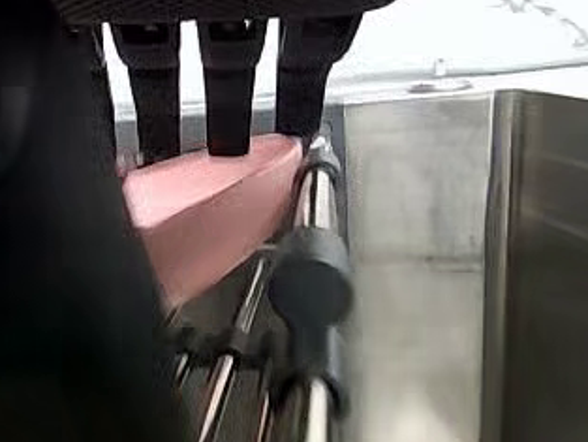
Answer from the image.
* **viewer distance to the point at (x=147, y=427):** 0.069 m
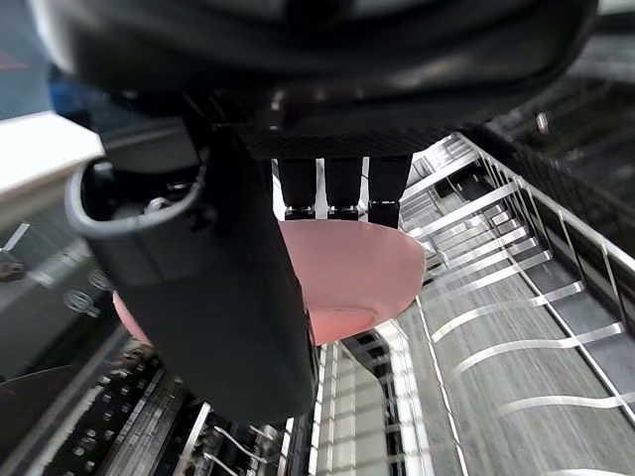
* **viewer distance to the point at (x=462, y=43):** 0.043 m
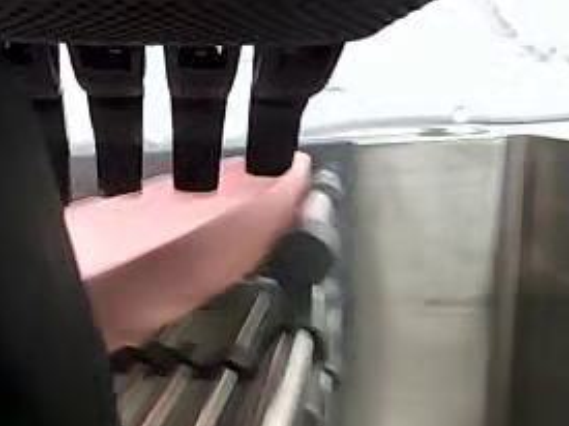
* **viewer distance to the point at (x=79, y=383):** 0.065 m
